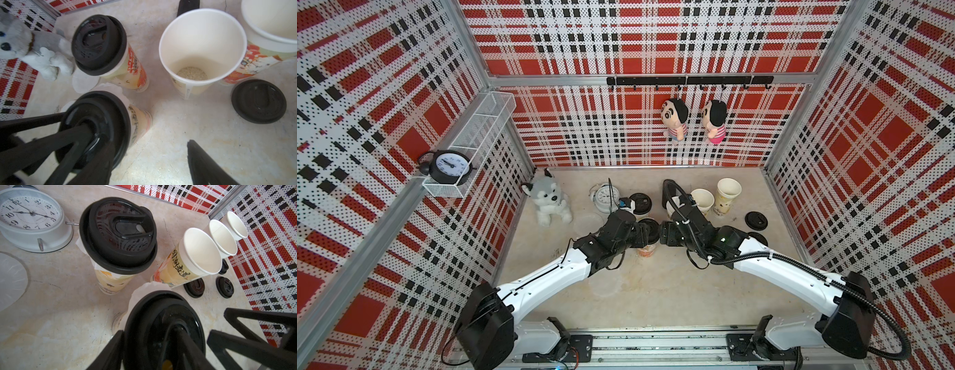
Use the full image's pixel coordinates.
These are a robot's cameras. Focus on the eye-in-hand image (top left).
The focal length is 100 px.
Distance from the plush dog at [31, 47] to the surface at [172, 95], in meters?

It's about 0.445 m.

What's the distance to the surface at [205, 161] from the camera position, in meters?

It's about 0.069 m away.

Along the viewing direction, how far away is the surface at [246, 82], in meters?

About 0.235 m.

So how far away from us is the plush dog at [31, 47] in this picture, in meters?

That's 0.317 m.

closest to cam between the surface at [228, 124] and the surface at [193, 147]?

Pretty sure it's the surface at [193, 147].

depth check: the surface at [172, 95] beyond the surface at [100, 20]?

yes

